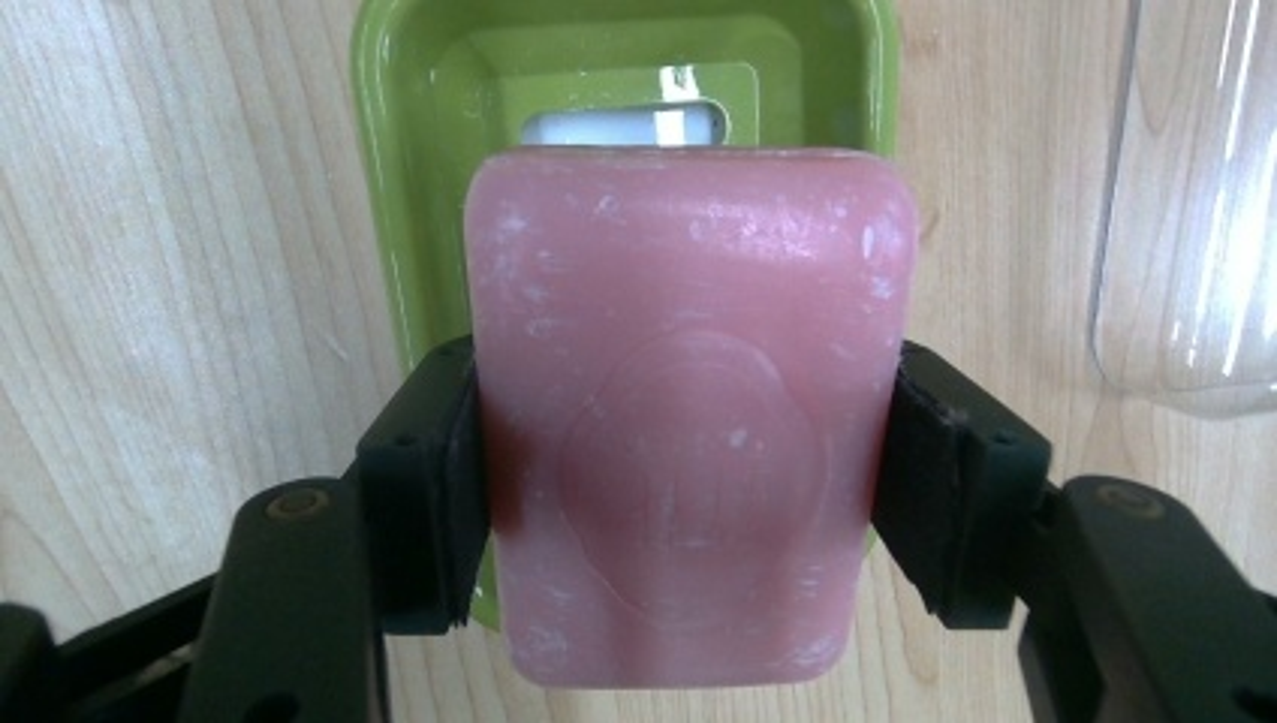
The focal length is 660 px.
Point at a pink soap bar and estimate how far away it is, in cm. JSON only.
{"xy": [688, 275], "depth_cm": 6.4}
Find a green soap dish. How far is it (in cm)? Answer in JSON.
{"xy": [471, 67], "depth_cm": 12.4}
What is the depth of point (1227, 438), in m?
0.19
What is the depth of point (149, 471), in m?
0.15
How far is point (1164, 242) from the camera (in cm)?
17.1
